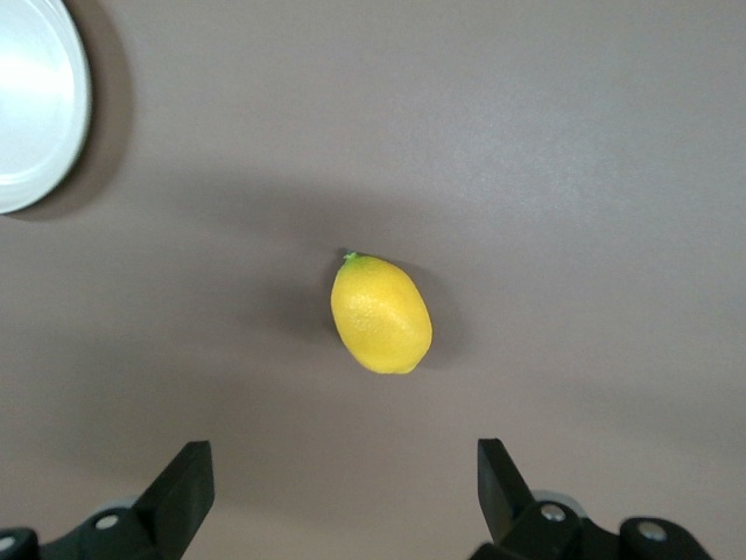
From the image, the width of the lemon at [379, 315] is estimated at 6.2 cm.
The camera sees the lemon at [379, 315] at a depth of 29.1 cm.
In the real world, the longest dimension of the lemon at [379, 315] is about 9.4 cm.
